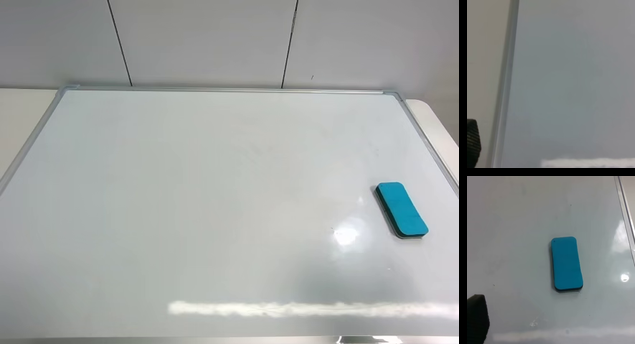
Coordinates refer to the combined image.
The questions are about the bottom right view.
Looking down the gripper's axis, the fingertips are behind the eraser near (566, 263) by 29.6 cm.
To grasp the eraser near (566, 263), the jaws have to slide left.
